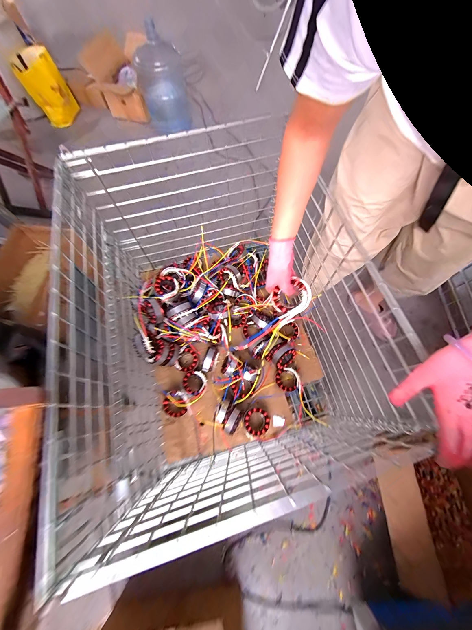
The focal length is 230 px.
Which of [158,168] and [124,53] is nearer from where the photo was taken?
[158,168]

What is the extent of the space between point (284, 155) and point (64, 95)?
1.936 meters

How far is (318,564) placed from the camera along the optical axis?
2.470 ft

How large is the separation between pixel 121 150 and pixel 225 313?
503mm

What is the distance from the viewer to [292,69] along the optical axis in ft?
0.794

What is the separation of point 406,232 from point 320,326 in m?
0.350

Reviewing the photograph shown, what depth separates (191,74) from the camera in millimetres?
1586

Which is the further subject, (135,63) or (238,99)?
(238,99)

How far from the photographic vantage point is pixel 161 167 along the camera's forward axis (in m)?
0.630

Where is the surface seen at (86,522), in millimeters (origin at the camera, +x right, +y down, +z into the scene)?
(-242, 335, 375)

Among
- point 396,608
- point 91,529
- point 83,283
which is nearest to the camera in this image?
point 91,529

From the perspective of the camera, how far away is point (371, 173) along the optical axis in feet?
1.553

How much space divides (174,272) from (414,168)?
0.720 meters

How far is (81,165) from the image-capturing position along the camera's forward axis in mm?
573

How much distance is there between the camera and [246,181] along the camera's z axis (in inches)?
29.21

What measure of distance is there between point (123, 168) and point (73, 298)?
1.218 ft

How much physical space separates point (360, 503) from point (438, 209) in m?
0.934

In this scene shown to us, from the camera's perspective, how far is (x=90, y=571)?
0.930ft

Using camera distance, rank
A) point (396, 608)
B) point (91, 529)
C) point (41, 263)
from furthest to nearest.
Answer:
point (41, 263)
point (396, 608)
point (91, 529)

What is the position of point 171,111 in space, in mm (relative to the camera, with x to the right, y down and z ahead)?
(-408, -1283, 1465)

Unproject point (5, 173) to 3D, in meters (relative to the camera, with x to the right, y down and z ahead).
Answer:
(-1.209, -0.739, 1.214)

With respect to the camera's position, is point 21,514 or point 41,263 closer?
point 21,514

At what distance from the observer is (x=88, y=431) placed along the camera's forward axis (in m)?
0.427
